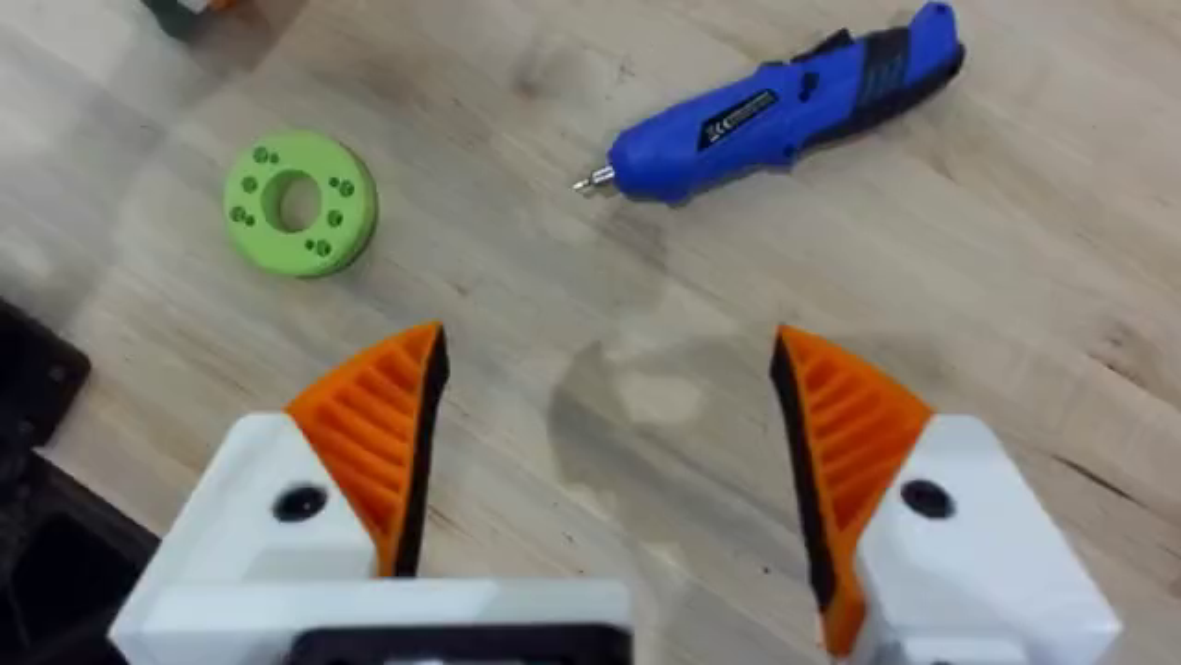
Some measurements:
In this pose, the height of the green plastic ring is 2.0 centimetres.
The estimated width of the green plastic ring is 9.3 centimetres.
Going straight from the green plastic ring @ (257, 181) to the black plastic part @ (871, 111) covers 36.4 centimetres.
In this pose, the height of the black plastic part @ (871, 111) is 3.5 centimetres.
